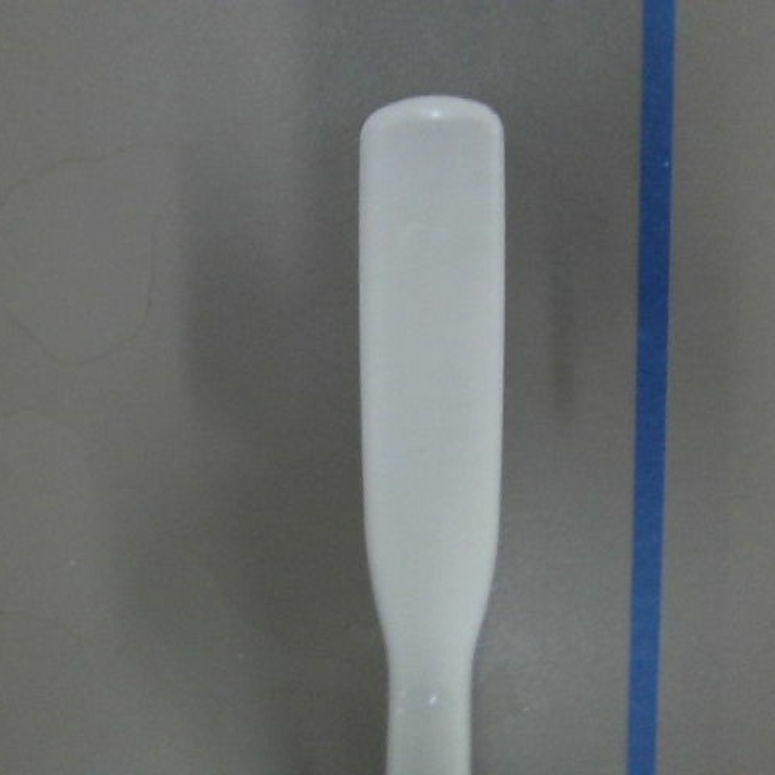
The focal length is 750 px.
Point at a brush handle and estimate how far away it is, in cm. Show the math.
Pixel: (430, 149)
Opposite edges: (362, 435), (499, 435)
Span in pixels = 499 - 362 = 137 px
Real span ≈ 3.7 cm
Distance from the camera = focal length × real span / span in pixels = 750 × 3.7 / 137 = 20.3 cm
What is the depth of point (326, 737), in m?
0.273
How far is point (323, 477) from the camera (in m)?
0.261
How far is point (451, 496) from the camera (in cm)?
20.0
